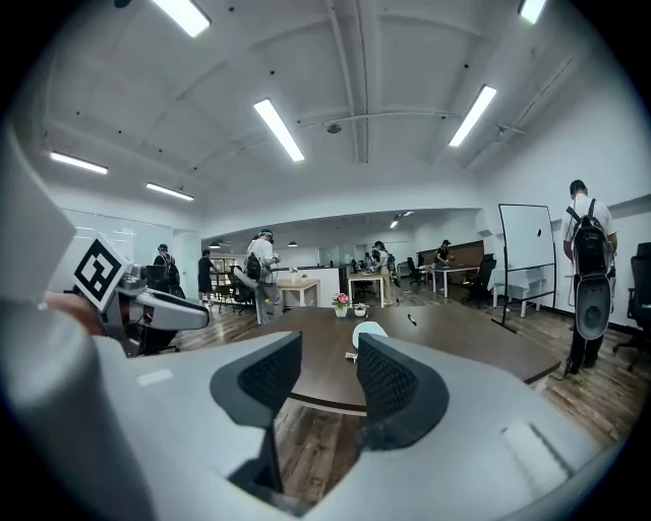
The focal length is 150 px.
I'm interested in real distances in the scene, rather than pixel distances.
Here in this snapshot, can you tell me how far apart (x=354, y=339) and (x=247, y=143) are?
358.9 cm

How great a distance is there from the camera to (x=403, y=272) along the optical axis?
5.171m

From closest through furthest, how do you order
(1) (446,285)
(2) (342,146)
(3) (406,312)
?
(3) (406,312) → (2) (342,146) → (1) (446,285)

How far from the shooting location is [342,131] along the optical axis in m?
2.328

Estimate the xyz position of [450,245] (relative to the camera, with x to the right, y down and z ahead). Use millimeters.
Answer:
(3528, -366, 3805)

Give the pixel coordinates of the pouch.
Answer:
(369, 331)

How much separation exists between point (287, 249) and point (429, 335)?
201.27 inches

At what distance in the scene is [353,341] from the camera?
21.89 inches

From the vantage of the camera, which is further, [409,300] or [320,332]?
[409,300]

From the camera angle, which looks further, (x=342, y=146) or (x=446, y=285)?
(x=446, y=285)

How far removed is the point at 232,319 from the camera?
9.052 feet

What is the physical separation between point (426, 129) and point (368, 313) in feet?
10.585

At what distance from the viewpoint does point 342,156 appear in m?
3.022

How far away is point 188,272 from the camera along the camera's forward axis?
3.612 m

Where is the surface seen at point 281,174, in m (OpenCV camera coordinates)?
(-1.183, -2.075, 3.444)

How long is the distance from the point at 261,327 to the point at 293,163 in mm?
3667

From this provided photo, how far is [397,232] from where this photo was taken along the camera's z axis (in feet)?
16.250

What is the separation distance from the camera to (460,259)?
3.429 m
